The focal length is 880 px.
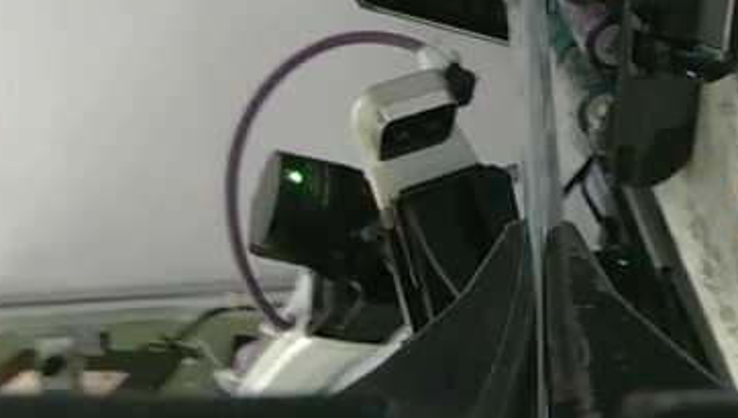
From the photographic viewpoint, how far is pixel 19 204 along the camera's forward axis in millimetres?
1005

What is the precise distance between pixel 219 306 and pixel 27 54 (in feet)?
1.12

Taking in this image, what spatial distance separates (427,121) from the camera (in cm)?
43.9

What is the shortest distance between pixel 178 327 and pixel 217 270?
83mm

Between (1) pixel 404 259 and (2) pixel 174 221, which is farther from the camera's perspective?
(2) pixel 174 221

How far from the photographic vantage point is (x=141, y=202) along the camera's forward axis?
3.260 feet

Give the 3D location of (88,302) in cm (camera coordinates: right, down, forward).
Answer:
(-30.4, 10.1, 107.9)

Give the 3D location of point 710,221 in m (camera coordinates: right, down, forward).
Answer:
(0.199, 0.008, 0.493)

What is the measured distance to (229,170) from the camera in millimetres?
959

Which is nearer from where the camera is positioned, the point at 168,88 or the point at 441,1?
the point at 441,1

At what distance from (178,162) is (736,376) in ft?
2.12

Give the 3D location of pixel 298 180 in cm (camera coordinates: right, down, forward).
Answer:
(-3.7, -1.7, 51.5)

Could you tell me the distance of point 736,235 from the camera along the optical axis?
45.4 cm

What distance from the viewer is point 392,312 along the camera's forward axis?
581mm

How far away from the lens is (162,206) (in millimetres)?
995

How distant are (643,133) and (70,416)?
501 millimetres

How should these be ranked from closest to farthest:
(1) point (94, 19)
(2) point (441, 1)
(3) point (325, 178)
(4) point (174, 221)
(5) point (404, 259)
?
(5) point (404, 259) → (3) point (325, 178) → (2) point (441, 1) → (1) point (94, 19) → (4) point (174, 221)

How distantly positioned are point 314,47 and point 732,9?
1.728ft

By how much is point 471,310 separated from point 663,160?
1.482ft

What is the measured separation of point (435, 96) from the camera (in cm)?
43.6

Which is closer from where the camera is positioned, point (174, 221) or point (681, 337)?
point (681, 337)

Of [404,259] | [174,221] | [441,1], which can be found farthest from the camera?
[174,221]

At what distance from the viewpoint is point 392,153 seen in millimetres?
448
